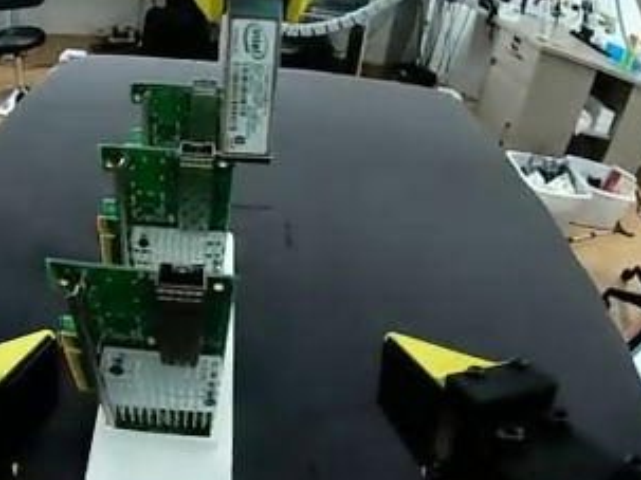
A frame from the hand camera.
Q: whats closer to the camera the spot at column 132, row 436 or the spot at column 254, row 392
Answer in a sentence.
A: Comparing how far the spot at column 132, row 436 and the spot at column 254, row 392 are from the camera, the nearer is the spot at column 132, row 436.
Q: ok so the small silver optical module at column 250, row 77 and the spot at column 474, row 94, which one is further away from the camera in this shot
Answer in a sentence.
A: Of the pair the small silver optical module at column 250, row 77 and the spot at column 474, row 94, the one farther out is the spot at column 474, row 94.
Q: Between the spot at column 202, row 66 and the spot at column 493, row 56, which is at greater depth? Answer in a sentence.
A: Of the spot at column 202, row 66 and the spot at column 493, row 56, the one sitting further away is the spot at column 493, row 56.
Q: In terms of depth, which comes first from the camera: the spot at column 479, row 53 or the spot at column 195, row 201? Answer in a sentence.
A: Of the spot at column 195, row 201 and the spot at column 479, row 53, the one nearer the lens is the spot at column 195, row 201.
